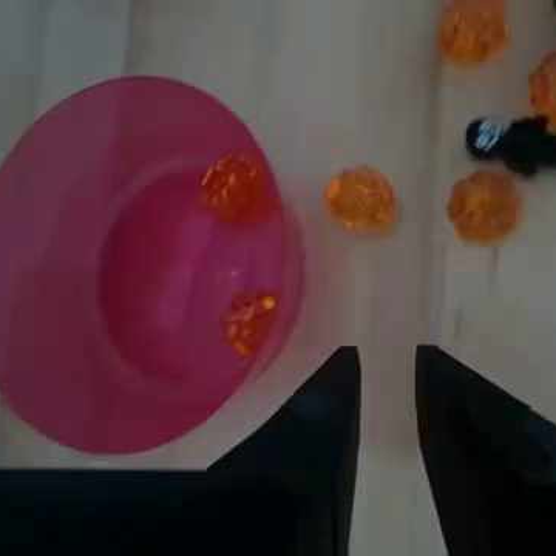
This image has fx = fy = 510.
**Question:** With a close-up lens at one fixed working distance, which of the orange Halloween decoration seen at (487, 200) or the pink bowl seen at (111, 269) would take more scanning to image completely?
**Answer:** The pink bowl

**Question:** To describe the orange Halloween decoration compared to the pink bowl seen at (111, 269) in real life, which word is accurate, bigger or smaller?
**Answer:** Smaller

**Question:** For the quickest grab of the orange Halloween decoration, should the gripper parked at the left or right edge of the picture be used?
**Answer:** Right

